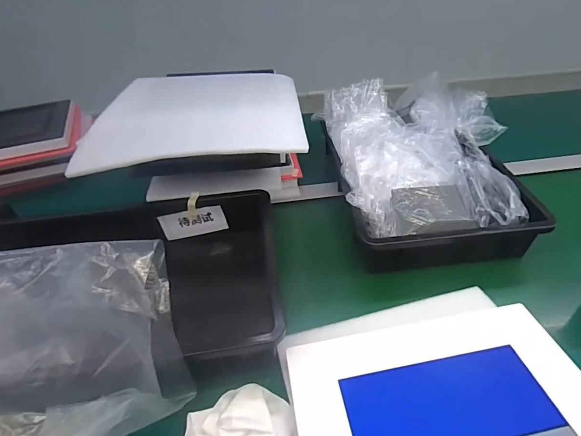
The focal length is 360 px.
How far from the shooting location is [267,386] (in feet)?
1.386

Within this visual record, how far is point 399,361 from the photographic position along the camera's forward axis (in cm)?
39.4

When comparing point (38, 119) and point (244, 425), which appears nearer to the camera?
point (244, 425)

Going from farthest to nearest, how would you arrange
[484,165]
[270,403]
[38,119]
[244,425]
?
[38,119] → [484,165] → [270,403] → [244,425]

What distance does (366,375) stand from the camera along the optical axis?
386 millimetres

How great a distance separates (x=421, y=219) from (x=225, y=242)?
0.332m

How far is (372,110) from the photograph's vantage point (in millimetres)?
739

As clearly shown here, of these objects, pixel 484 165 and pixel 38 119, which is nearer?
pixel 484 165

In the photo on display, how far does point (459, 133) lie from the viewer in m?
0.649

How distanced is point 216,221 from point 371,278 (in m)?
0.274

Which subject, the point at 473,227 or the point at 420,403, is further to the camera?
the point at 473,227

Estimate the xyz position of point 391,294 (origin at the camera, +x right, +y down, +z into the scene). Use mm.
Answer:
(162, 122, 559)

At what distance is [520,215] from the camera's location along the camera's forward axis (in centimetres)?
49.2

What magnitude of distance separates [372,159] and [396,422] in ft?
1.201

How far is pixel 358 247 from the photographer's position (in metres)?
0.567

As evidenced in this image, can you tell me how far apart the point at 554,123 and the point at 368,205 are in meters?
0.967

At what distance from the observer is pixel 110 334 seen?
36.4 cm

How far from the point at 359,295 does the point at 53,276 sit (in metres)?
0.410

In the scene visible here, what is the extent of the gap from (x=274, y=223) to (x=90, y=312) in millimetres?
398

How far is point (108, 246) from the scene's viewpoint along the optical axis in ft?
1.126

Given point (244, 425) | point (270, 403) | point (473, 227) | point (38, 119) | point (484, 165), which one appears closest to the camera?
point (244, 425)

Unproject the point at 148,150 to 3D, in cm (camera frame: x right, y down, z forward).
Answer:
(-18.6, -8.9, 48.4)

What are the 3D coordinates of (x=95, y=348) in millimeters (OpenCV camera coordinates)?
(-194, 130, 369)
